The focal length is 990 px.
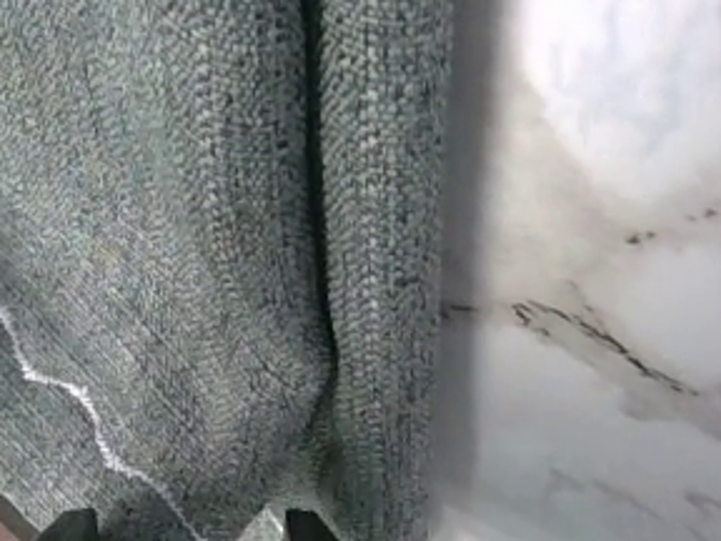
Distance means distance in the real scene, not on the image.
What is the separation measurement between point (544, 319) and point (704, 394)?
0.69 inches

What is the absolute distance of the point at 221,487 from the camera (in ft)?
0.464

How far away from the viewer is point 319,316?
12.4 centimetres

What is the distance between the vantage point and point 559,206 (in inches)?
3.79

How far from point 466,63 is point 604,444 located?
0.152 ft

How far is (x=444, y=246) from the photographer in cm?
11.1

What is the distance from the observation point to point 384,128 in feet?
0.312

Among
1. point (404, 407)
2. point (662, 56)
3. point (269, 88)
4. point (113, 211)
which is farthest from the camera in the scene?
point (113, 211)

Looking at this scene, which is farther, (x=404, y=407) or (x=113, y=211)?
(x=113, y=211)

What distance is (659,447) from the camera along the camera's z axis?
0.353 ft

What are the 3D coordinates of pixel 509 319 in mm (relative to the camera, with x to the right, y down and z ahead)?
(16, 6, 111)

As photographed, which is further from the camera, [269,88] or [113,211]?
[113,211]

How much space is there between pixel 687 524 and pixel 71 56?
93 mm

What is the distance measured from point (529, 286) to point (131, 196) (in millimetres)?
59

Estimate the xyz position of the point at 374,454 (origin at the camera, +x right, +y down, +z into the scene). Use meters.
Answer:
(0.002, 0.024, 0.129)

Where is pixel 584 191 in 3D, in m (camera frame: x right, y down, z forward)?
(0.020, -0.007, 0.093)

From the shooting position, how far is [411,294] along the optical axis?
10.9 centimetres

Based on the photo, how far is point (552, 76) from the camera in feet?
0.290

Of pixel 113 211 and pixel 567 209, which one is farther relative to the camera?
pixel 113 211

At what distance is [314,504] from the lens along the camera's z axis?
0.510ft

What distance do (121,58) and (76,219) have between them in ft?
0.136

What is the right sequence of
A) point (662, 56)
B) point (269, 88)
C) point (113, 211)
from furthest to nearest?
point (113, 211), point (269, 88), point (662, 56)

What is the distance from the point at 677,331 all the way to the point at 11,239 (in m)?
0.117
